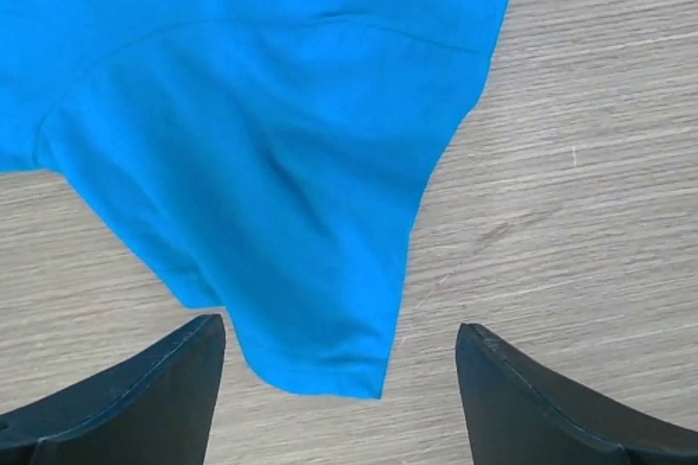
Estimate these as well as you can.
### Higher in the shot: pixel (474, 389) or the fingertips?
The fingertips

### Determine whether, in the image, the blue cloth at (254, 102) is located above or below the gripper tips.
Above

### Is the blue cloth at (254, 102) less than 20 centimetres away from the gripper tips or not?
Yes

